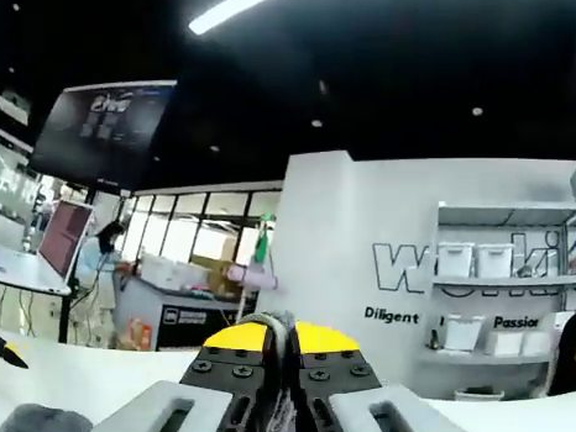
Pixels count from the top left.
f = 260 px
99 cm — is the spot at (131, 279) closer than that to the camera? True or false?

false

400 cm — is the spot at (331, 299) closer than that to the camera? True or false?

true

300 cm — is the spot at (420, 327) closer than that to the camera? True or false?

true

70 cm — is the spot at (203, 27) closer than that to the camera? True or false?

false

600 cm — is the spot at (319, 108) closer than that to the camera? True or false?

true

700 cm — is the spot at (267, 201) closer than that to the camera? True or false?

true

